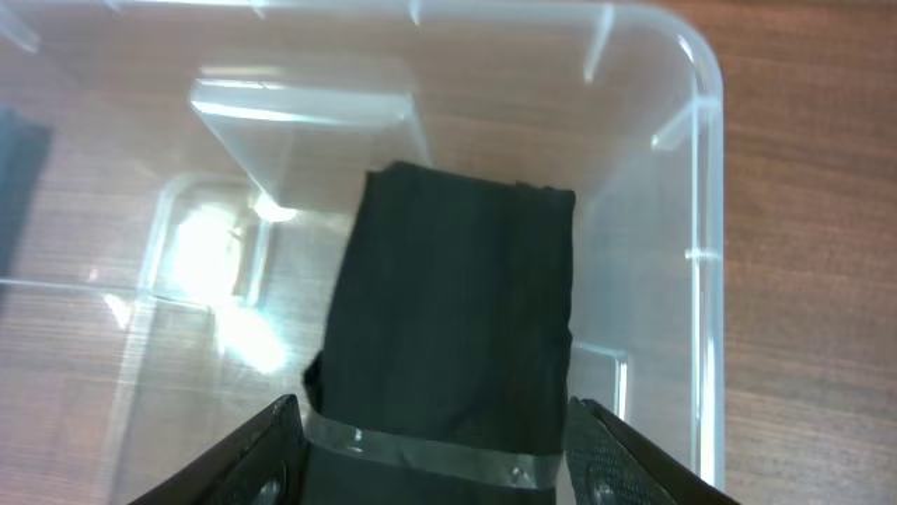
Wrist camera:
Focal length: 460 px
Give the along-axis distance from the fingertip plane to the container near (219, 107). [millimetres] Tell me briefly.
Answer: 116 millimetres more.
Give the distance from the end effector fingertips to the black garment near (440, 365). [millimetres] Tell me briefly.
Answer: Roughly 88 millimetres.
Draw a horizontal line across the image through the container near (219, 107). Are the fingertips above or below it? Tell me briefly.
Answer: In the image, the fingertips are below the container near (219, 107).
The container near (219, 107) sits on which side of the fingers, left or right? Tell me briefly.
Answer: Hmm, left.
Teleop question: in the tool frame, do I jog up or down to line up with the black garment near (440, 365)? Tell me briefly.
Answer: You'd move down.
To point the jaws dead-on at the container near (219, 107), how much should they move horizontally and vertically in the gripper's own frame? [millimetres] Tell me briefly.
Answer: Go 91 millimetres to the left and 48 millimetres up.
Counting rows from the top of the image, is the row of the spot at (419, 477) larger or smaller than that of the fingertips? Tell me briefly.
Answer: The row number is larger for the spot at (419, 477).
